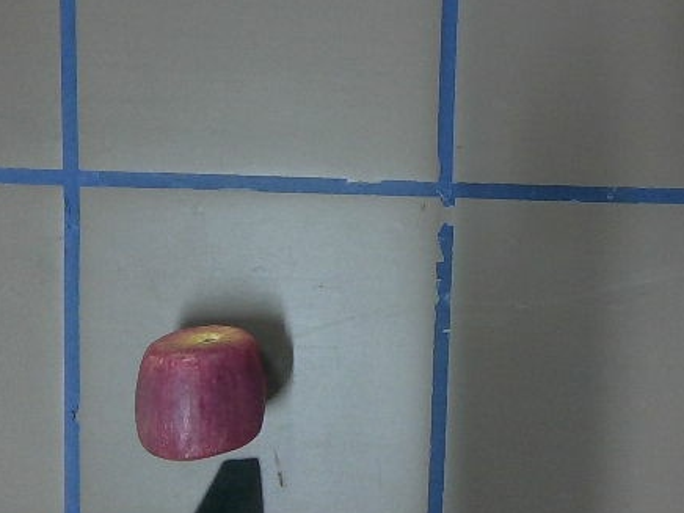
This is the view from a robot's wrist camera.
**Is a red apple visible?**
Yes

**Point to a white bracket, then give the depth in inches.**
I can't tell, because I don't see any white bracket.

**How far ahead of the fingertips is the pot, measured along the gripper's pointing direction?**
I don't see any pot in this image.

